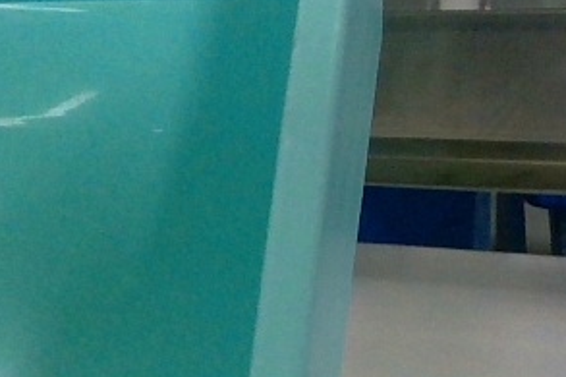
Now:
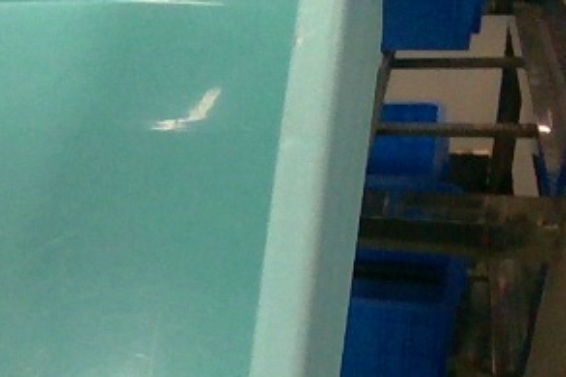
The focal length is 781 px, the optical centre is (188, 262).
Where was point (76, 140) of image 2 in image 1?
[209, 125]
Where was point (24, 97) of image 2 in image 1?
[149, 83]
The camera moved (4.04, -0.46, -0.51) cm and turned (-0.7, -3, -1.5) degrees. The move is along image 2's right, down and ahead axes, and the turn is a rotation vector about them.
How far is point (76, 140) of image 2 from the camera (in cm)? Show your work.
Same point in image 1: (209, 125)
Lens distortion: small
Without the rotation = (209, 125) rotated by (0.7, 3, 1.5) degrees = (254, 116)
Disparity in x = 254 - 76 = 178 px
Pixels from centre = 254 - 188 = 66 px
Depth = (focal length · move right - pixels from centre · move ahead) / disparity = (781 · 4.04 - 66 · (-0.51)) / 178 = (3155.24 - (-33.66)) / 178 = 3188.9 / 178 = 17.9 cm
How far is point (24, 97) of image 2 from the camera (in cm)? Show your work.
Same point in image 1: (149, 83)
Lens distortion: small
Without the rotation = (149, 83) rotated by (0.7, 3, 1.5) degrees = (195, 73)
Disparity in x = 195 - 24 = 171 px
Pixels from centre = 195 - 188 = 7 px
Depth = (focal length · move right - pixels from centre · move ahead) / disparity = (781 · 4.04 - 7 · (-0.51)) / 171 = (3155.24 - (-3.57)) / 171 = 3158.81 / 171 = 18.5 cm
